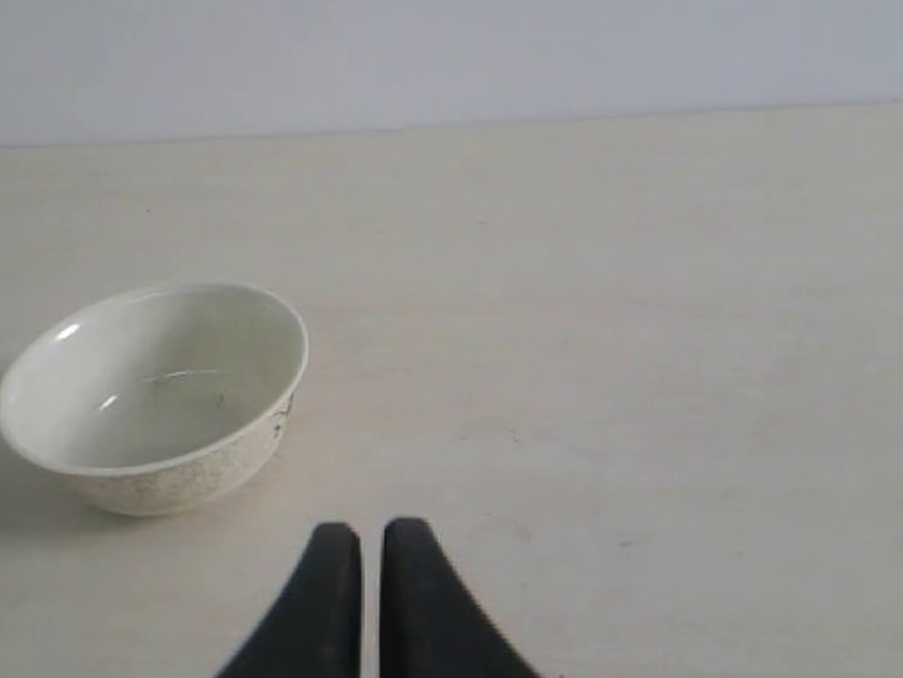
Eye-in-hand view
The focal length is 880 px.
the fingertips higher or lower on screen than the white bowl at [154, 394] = lower
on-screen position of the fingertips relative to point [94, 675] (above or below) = above
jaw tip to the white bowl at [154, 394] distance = 31.2 centimeters
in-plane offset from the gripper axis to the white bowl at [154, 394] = left: 9.9 centimeters, down: 9.2 centimeters
